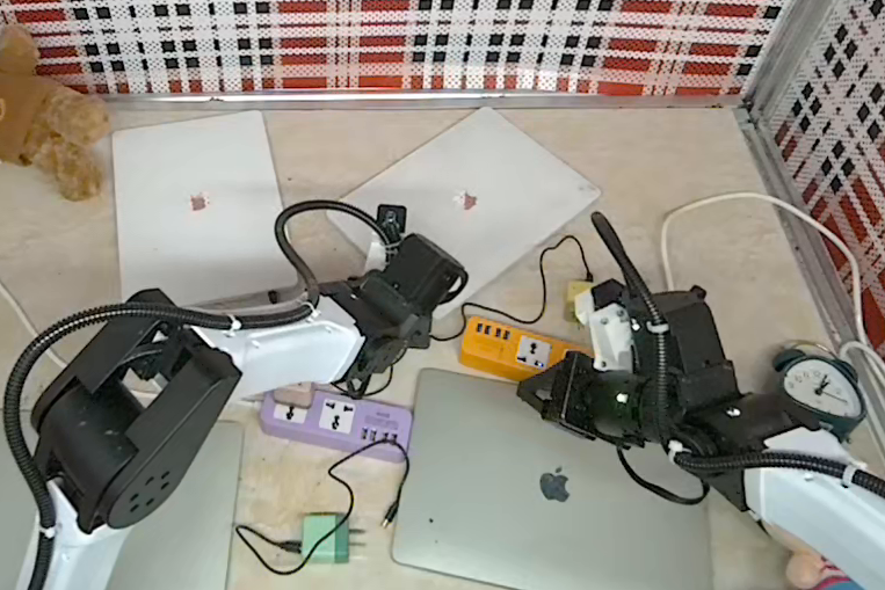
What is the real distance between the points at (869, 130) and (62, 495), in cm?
100.8
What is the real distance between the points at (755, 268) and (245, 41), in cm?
73.8
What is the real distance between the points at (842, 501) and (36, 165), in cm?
95.6
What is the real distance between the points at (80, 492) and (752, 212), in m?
0.93
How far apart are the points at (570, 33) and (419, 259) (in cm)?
60.3
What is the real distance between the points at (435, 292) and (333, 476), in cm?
22.5
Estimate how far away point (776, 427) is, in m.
0.60
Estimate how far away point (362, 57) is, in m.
1.26
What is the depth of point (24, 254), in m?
1.07
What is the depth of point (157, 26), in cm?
119.4
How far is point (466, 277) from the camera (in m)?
0.80
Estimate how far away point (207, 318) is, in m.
0.57
